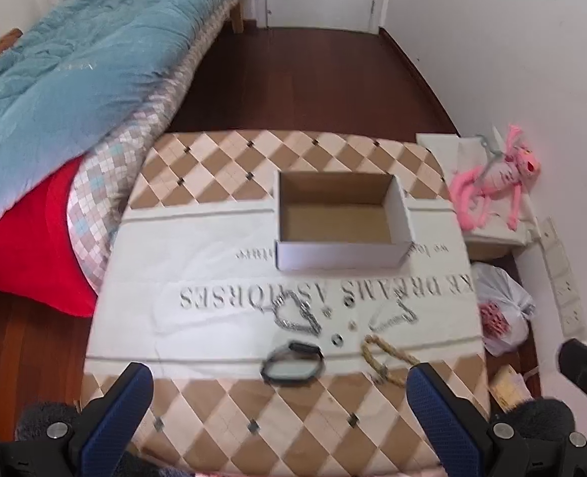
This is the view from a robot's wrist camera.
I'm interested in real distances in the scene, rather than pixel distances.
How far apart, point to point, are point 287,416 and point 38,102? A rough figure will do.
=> 68 centimeters
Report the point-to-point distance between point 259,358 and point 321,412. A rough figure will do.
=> 10 centimeters
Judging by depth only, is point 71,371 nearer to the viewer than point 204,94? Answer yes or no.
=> yes
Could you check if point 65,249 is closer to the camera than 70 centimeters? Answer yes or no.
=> yes
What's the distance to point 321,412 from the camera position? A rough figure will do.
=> 33 centimeters
